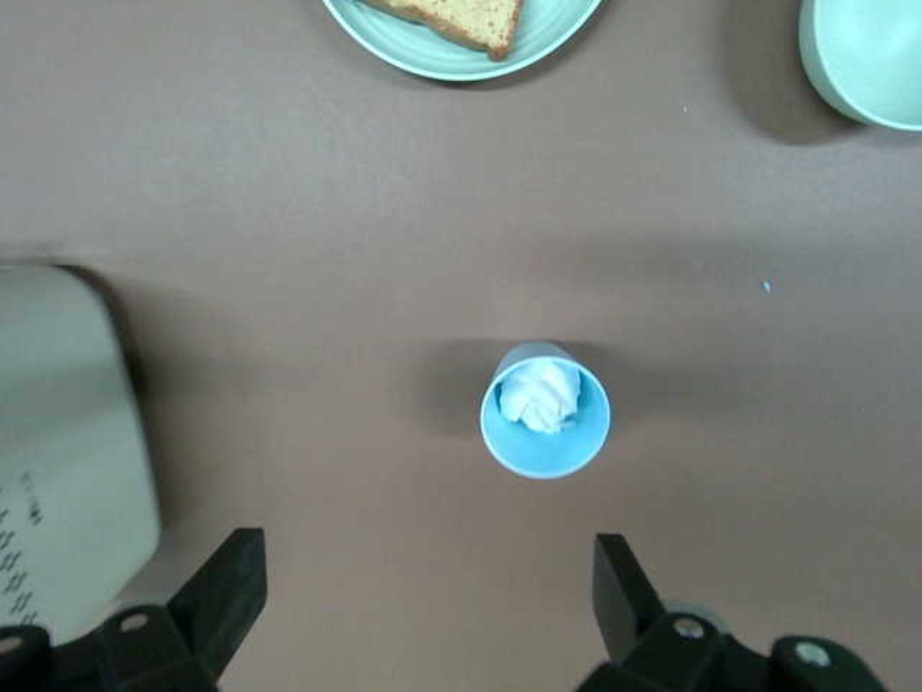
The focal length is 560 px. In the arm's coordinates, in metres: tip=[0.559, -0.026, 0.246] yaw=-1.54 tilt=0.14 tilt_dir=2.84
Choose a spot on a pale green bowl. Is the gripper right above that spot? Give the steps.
Pale green bowl: pixel (859, 43)
Where the gripper would land: (468, 359)
Error right in the picture: about 0.242 m
Error up in the picture: about 0.202 m
Picture right, in the arm's axes = (cos(yaw), sin(yaw)) = (cos(-1.54), sin(-1.54)) = (0.031, -1.000)
Picture up, in the arm's axes = (-sin(yaw), cos(yaw)) = (1.000, 0.031)
Move = error right * picture right + error up * picture up = 0.242 * (0.031, -1.000) + 0.202 * (1.000, 0.031) = (0.210, -0.236) m
New position = tip + move = (0.559, -0.026) + (0.210, -0.236) = (0.769, -0.262) m
Length of the move = sqrt(0.210^2 + (-0.236)^2) = 0.316 m
Lined up (within 0.02 m)? 0.316 >= 0.02, so no
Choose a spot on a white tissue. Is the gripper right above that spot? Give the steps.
White tissue: pixel (539, 395)
Where the gripper would land: (468, 359)
Error right in the picture: about 0.049 m
Error up in the picture: about -0.013 m
Picture right, in the arm's axes = (cos(yaw), sin(yaw)) = (cos(-1.54), sin(-1.54)) = (0.031, -1.000)
Picture up, in the arm's axes = (-sin(yaw), cos(yaw)) = (1.000, 0.031)
Move = error right * picture right + error up * picture up = 0.049 * (0.031, -1.000) + (-0.013) * (1.000, 0.031) = (-0.011, -0.049) m
New position = tip + move = (0.559, -0.026) + (-0.011, -0.049) = (0.548, -0.075) m
Length of the move = sqrt((-0.011)^2 + (-0.049)^2) = 0.050 m
Lined up (within 0.02 m)? 0.050 >= 0.02, so no
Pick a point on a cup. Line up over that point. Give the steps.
Cup: pixel (533, 454)
Where the gripper would land: (468, 359)
Error right in the picture: about 0.045 m
Error up in the picture: about -0.049 m
Picture right, in the arm's axes = (cos(yaw), sin(yaw)) = (cos(-1.54), sin(-1.54)) = (0.031, -1.000)
Picture up, in the arm's axes = (-sin(yaw), cos(yaw)) = (1.000, 0.031)
Move = error right * picture right + error up * picture up = 0.045 * (0.031, -1.000) + (-0.049) * (1.000, 0.031) = (-0.048, -0.047) m
New position = tip + move = (0.559, -0.026) + (-0.048, -0.047) = (0.511, -0.073) m
Length of the move = sqrt((-0.048)^2 + (-0.047)^2) = 0.067 m
Already lined up (within 0.02 m)? 0.067 >= 0.02, so no
